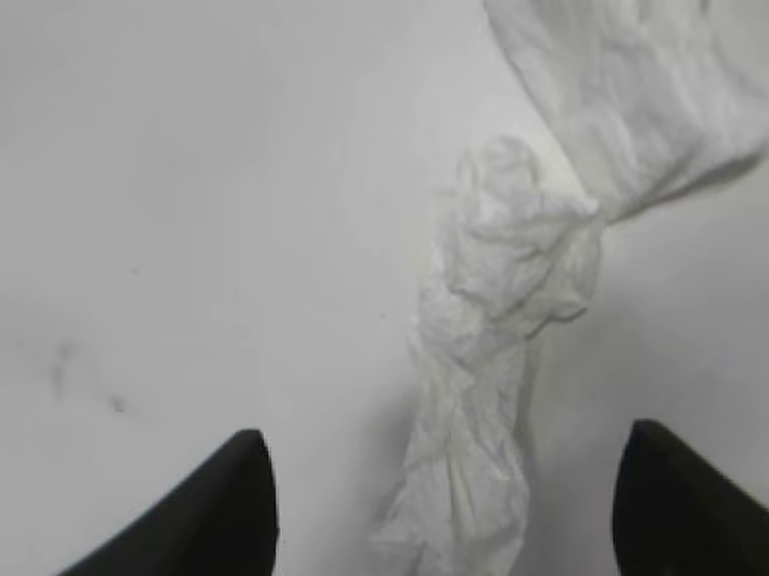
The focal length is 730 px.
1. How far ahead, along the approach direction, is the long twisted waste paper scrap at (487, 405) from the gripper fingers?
35 mm
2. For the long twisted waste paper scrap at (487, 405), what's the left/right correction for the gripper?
right by 9 mm
